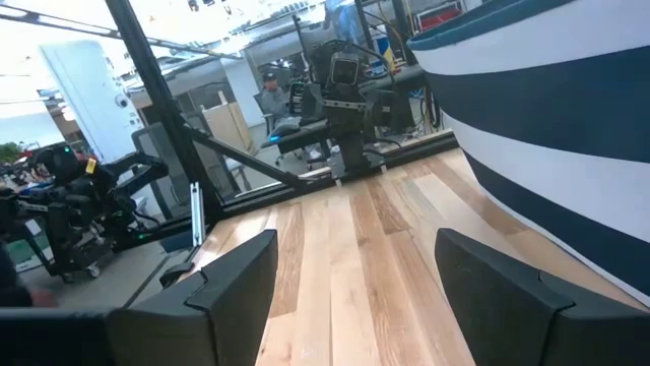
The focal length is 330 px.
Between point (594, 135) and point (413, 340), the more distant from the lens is point (413, 340).
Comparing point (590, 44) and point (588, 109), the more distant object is point (588, 109).
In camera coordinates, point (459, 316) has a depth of 92 millimetres.
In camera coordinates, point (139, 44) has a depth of 670 millimetres.
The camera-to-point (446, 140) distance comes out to 761 millimetres.
